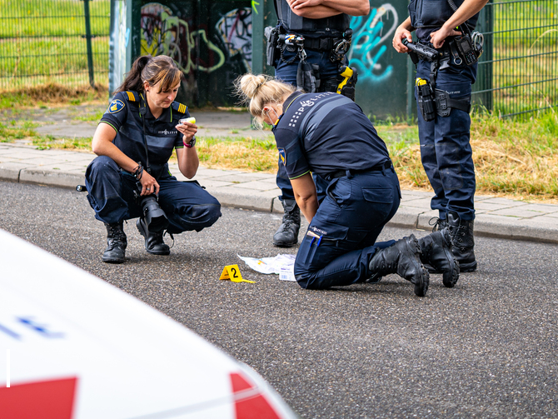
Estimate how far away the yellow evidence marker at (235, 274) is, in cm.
516.4
